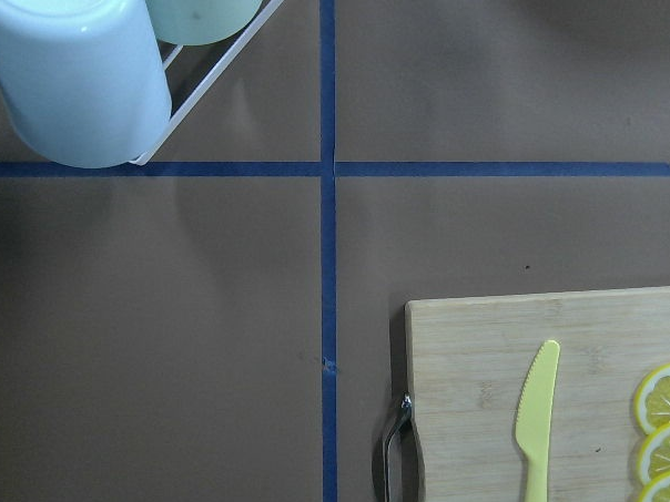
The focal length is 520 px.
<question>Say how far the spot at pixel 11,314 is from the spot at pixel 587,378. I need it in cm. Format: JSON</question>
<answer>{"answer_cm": 38.6}</answer>
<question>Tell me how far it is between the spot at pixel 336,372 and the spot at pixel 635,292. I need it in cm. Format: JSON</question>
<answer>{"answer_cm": 20.8}</answer>
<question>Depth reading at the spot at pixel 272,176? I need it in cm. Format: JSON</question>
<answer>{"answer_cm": 34.4}</answer>
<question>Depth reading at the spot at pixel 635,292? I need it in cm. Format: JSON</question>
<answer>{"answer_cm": 34.3}</answer>
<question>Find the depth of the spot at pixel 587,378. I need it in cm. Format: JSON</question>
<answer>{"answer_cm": 34.3}</answer>
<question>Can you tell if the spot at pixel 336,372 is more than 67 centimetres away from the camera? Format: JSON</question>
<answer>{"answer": false}</answer>
